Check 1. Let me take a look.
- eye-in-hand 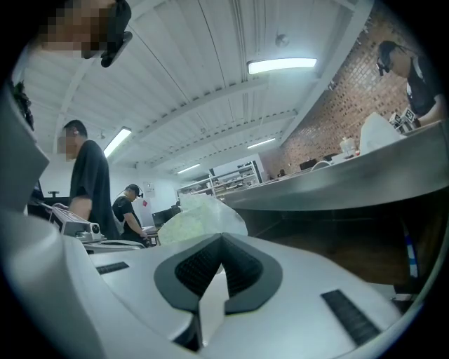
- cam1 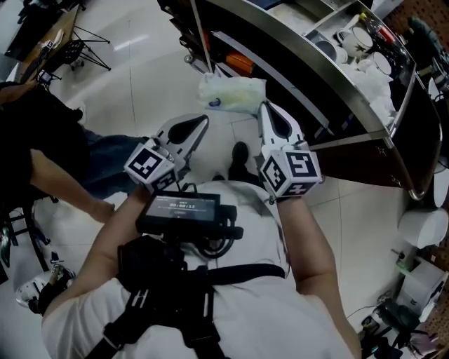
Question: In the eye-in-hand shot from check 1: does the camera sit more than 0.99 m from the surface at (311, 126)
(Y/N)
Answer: Y

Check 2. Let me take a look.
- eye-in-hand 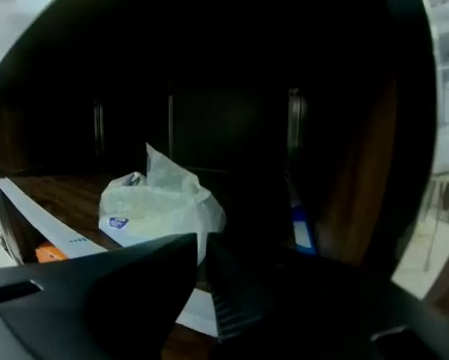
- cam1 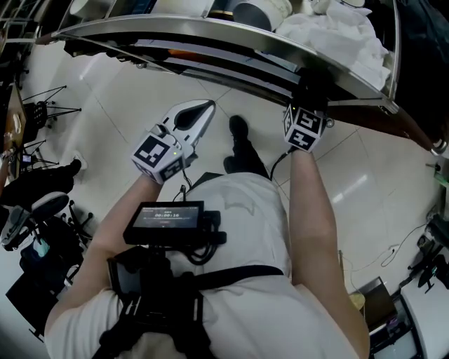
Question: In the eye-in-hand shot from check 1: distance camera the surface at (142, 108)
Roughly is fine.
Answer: Its depth is about 1.3 m.

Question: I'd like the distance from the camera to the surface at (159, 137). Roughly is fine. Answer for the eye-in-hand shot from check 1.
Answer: Roughly 2.2 m.

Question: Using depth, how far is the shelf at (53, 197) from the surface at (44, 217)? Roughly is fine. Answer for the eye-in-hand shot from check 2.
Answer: About 0.1 m apart.

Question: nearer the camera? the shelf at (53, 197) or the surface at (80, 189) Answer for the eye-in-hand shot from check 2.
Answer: Looks like the shelf at (53, 197).

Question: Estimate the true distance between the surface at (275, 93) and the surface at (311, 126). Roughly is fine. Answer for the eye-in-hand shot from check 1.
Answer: Looks like 1.2 m.

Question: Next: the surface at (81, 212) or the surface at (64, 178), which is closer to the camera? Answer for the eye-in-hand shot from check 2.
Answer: Going with the surface at (81, 212).

